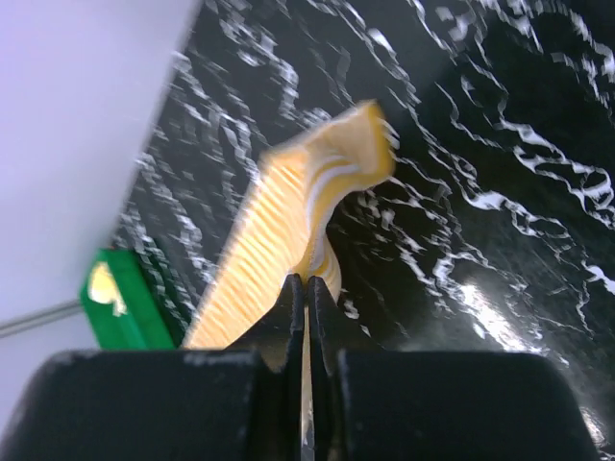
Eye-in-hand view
| depth of the point at (0, 223) | 0.638m. |
| depth to the point at (439, 23) | 0.333m. |
| the point at (581, 88) vs the point at (109, 82) closest | The point at (581, 88). |
| the point at (562, 181) camera depth | 0.299m. |
| shallower of the point at (578, 105) and the point at (196, 230) | The point at (578, 105). |
